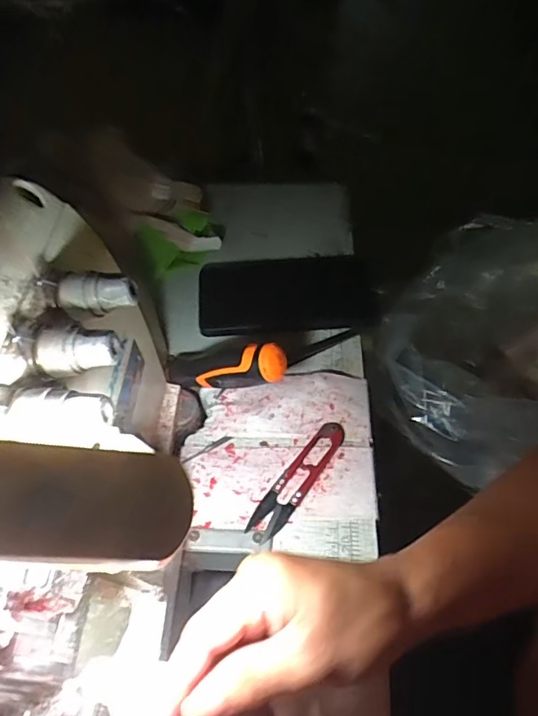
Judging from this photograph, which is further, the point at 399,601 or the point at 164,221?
the point at 164,221

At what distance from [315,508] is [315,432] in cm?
6.1

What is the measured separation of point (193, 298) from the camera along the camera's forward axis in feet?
1.615

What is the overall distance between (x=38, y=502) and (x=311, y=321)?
1.142 feet

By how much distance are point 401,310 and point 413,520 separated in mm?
505

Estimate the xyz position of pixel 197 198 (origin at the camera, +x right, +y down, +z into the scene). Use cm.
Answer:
(-7.0, -15.8, 51.3)

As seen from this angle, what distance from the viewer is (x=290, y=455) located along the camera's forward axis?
39.6cm

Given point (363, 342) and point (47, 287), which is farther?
point (363, 342)

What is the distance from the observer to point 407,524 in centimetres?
89.5

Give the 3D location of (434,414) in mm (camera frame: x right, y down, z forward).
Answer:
(142, 48, 444)

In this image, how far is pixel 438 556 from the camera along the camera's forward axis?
0.252 metres

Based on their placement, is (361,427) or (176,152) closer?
(361,427)

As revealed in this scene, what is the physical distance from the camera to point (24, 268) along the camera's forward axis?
22.9 cm

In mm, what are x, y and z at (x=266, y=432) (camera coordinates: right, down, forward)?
(-2, 58, 402)

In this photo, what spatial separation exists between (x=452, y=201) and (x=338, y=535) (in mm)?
427

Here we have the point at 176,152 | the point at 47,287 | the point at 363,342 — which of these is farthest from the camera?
the point at 176,152

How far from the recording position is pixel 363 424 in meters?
0.414

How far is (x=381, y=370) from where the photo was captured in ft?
1.674

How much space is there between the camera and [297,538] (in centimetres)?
36.4

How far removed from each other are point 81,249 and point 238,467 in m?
0.195

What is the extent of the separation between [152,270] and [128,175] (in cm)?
8.6

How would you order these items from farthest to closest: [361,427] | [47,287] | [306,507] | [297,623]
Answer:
[361,427]
[306,507]
[47,287]
[297,623]

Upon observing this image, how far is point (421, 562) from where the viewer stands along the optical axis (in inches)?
9.75
